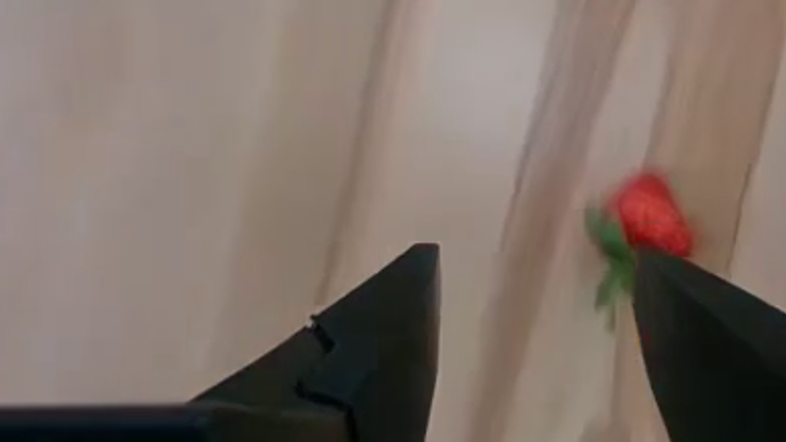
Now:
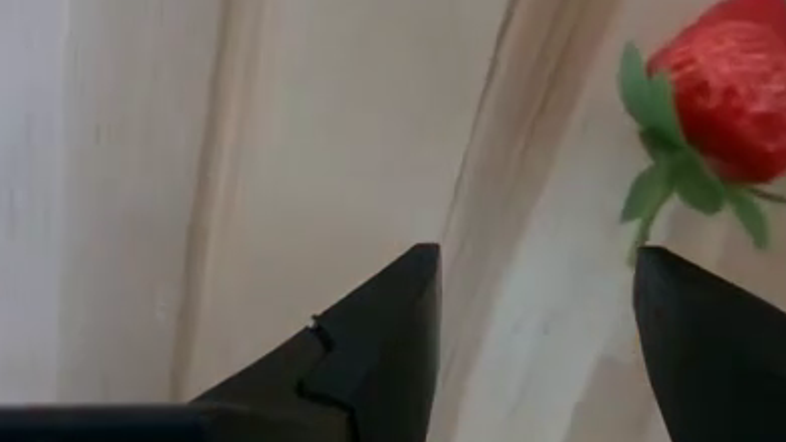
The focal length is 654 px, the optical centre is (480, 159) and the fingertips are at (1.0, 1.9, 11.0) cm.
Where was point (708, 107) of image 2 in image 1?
[639, 230]
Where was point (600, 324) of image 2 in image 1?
[587, 396]
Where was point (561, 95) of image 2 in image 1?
[545, 252]
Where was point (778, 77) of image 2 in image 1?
[668, 213]
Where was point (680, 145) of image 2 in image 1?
[626, 253]
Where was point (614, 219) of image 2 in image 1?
[590, 309]
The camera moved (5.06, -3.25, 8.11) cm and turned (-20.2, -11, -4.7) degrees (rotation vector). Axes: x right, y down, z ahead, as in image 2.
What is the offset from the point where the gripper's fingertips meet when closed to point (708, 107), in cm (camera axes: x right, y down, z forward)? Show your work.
In image 1: (639, 230)
Lens distortion: small
Corrected for the turn = (639, 230) rotated by (20.2, 11, 4.7) degrees = (789, 12)
Shift in y = 12 - 107 = -95 px
Pixels from centre = 12 - 159 = -147 px
Depth = (focal length * move down - pixels from centre * move ahead) / shift = (654 * (-3.25) - (-147) * 8.11) / (-95) = (-2125.5 - (-1192.17)) / (-95) = -933.33 / (-95) = 9.8 cm
Right of the camera = (x - centre x) * depth / focal length = (708 - 480) * 9.8 / 654 = 3.4 cm
Down from the camera = (y - centre y) * depth / focal length = (107 - 159) * 9.8 / 654 = -0.8 cm
From the fingertips = (right, down, depth) - fingertips = (3.4, -0.8, 9.8) - (1.0, 1.9, 11.0) = (2.4, -2.7, -1.2) cm
If I closed now, would that point be between the fingertips? no
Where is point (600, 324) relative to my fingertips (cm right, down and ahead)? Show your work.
In image 1: (587, 396)
Lens distortion: small
Corrected for the turn = (587, 396) rotated by (20.2, 11, 4.7) degrees = (701, 173)
Shift in y = 173 - 324 = -151 px
Pixels from centre = 173 - 159 = 14 px
Depth = (focal length * move down - pixels from centre * move ahead) / shift = (654 * (-3.25) - 14 * 8.11) / (-151) = (-2125.5 - 113.54) / (-151) = -2239.04 / (-151) = 14.8 cm
Right of the camera = (x - centre x) * depth / focal length = (600 - 480) * 14.8 / 654 = 2.7 cm
Down from the camera = (y - centre y) * depth / focal length = (324 - 159) * 14.8 / 654 = 3.7 cm
From the fingertips = (right, down, depth) - fingertips = (2.7, 3.7, 14.8) - (1.0, 1.9, 11.0) = (1.7, 1.8, 3.8) cm
If I closed now, would that point be between the fingertips? no
